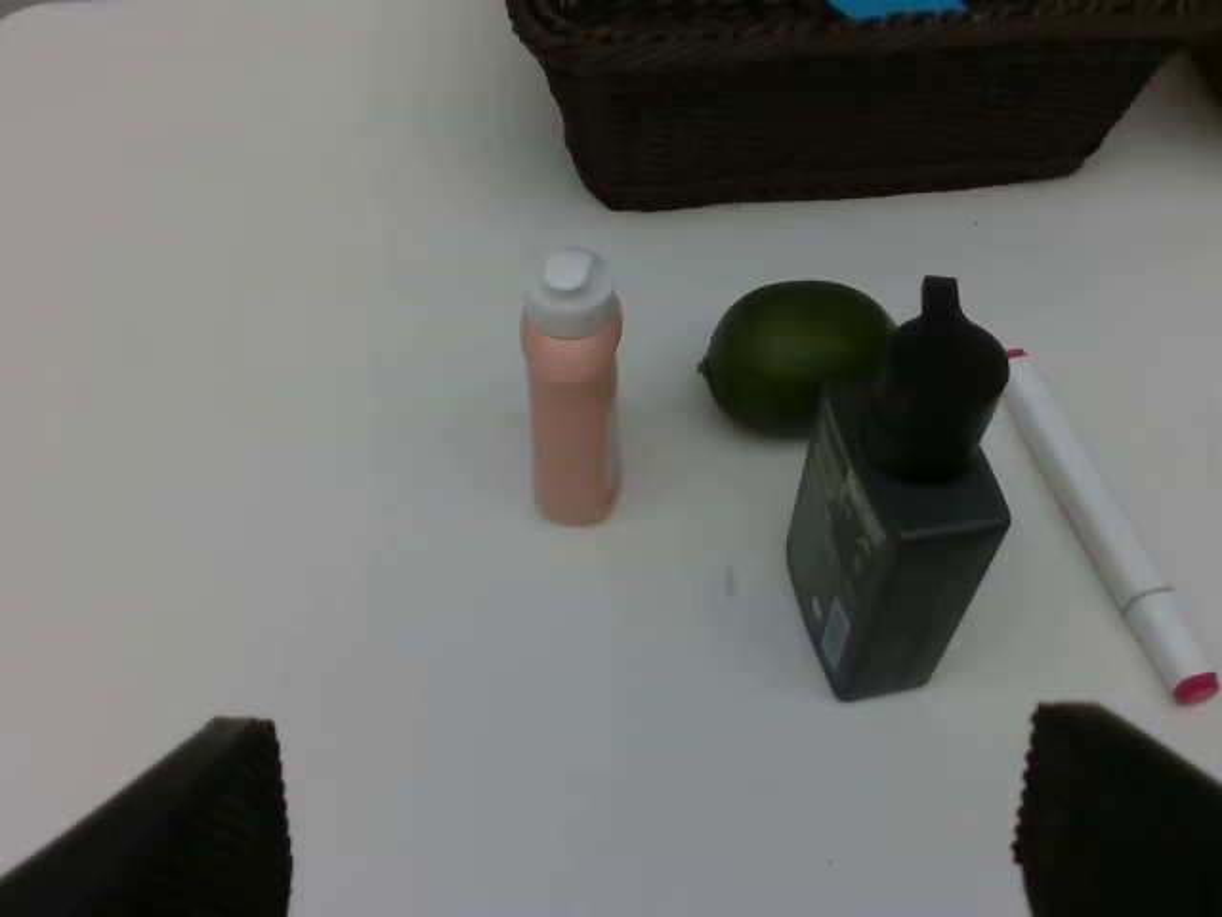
Q: Would a 5cm slot accommodate the pink bottle widthwise?
A: Yes.
Q: Can you tell me which is farther away, the green fruit or the pink bottle?
A: green fruit
